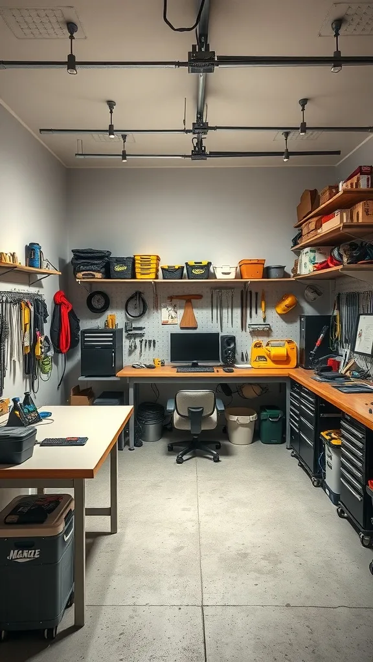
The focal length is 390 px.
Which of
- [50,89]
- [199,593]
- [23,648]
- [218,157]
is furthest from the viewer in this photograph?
[218,157]

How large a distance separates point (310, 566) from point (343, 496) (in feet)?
2.21

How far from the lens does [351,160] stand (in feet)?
14.2

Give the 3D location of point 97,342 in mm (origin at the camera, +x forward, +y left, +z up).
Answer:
(4336, 980, -125)

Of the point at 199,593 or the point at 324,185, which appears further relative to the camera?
the point at 324,185

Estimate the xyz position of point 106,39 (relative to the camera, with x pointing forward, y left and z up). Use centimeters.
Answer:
(253, 51, 188)

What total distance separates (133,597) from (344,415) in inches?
70.8

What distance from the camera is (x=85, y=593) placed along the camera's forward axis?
83.3 inches

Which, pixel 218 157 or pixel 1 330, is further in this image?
pixel 218 157

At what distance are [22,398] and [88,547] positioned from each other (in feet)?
5.13

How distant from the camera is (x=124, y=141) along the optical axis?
3861 mm

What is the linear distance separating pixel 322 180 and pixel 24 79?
3.45m

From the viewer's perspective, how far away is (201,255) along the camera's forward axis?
4898 millimetres

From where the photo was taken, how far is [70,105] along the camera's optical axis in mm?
3369

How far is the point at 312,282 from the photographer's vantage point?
4867 millimetres

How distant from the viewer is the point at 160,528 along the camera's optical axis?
2.74m

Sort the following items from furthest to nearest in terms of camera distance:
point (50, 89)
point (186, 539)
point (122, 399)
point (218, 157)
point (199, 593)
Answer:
point (122, 399) > point (218, 157) > point (50, 89) > point (186, 539) > point (199, 593)

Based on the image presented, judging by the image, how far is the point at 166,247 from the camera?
490cm

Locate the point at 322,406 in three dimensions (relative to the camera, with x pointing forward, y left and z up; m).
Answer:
(3.38, -1.16, -0.65)

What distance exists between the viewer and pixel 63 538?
1.88 meters

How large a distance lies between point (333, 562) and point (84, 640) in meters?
1.46

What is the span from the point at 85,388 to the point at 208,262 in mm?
2206
